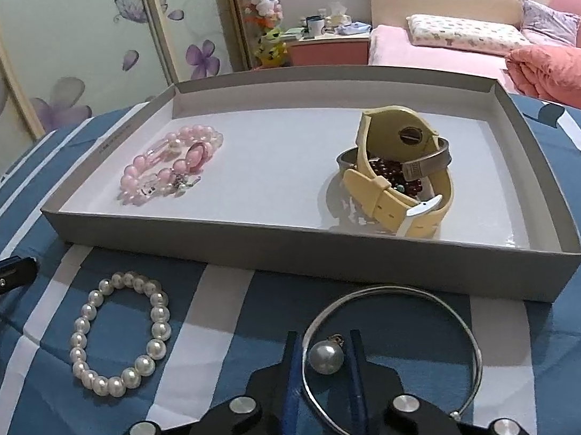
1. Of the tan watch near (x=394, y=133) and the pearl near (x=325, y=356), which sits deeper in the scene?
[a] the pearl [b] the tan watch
b
